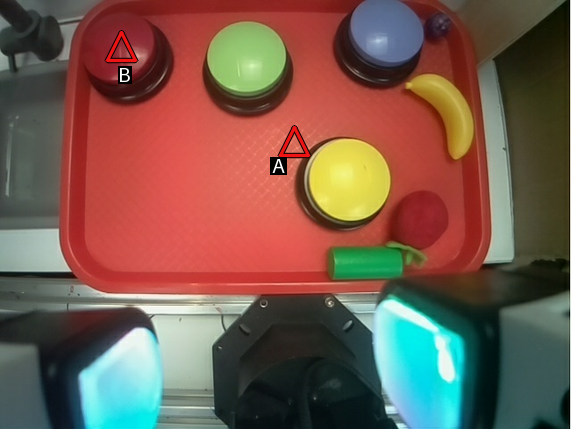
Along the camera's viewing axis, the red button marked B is 25.5 cm out.
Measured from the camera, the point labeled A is 28.6 cm away.
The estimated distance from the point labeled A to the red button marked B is 18.2 cm.
